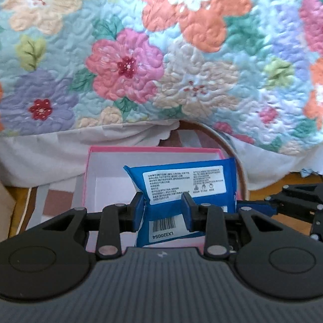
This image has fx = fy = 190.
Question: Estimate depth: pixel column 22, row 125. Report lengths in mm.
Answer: 276 mm.

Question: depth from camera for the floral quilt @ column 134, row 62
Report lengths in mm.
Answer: 295 mm.

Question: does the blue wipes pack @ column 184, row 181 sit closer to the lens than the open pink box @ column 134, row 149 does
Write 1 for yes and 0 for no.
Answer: 1

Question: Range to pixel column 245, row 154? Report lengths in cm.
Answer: 40.7 cm.

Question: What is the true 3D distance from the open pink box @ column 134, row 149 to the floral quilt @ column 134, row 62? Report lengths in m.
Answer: 0.165 m.

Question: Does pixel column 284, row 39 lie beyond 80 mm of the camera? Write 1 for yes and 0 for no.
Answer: 1

